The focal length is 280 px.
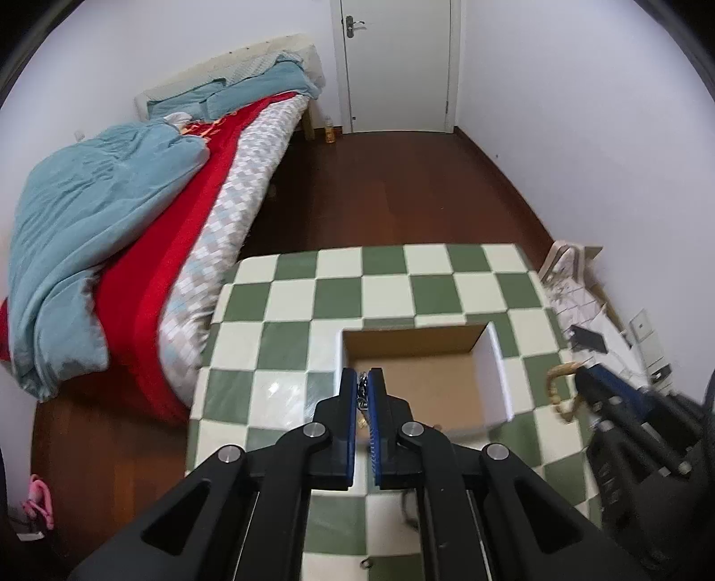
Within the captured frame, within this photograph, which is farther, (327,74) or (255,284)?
(327,74)

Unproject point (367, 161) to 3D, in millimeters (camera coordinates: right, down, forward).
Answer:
(49, -901, 1581)

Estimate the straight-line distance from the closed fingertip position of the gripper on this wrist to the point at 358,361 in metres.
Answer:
0.22

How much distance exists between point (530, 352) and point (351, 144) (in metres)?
1.93

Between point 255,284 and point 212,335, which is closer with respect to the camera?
point 212,335

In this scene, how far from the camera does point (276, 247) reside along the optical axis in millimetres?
1136

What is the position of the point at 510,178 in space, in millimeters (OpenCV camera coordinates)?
(862, -719, 1285)

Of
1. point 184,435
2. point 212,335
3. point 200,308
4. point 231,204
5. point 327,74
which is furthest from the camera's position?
point 327,74

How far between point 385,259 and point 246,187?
0.47 metres

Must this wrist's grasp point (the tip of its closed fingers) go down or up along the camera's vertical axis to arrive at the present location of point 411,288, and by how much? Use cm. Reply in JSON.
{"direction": "up", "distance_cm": 5.7}

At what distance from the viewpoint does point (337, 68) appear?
1.44 m

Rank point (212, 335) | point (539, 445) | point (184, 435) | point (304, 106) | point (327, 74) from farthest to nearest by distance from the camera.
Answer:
point (327, 74), point (304, 106), point (184, 435), point (212, 335), point (539, 445)

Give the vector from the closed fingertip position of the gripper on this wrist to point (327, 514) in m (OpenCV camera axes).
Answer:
(-0.036, 0.202, 0.109)

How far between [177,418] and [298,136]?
85.82 inches

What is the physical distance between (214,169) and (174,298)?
1.541 ft

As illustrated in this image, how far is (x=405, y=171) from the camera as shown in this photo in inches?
58.39

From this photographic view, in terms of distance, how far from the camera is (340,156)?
165.0 centimetres

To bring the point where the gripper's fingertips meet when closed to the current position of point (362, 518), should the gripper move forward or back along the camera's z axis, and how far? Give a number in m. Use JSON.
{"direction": "forward", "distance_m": 0.105}

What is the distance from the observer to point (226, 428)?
300mm

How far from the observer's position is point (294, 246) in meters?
1.14

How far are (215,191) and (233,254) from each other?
0.698 ft

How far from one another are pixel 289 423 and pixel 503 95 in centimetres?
177.7

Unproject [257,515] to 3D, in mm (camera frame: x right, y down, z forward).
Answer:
(-21, 44, 41)

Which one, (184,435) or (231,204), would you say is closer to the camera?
(231,204)

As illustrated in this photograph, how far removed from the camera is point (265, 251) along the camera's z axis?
44.36 inches

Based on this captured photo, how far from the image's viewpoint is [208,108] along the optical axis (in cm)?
125.0

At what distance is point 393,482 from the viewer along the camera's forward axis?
0.207 feet
